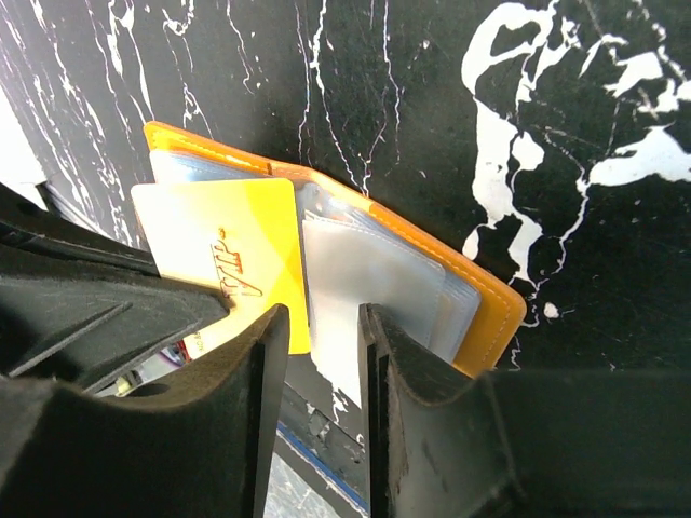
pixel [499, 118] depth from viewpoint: 0.099 meters
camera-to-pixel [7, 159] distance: 0.521 meters
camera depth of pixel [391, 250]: 0.132 meters
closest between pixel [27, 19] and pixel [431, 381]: Pixel [431, 381]
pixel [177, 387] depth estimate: 0.073 meters
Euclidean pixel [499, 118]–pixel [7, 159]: 0.630 meters
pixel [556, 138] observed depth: 0.092 meters
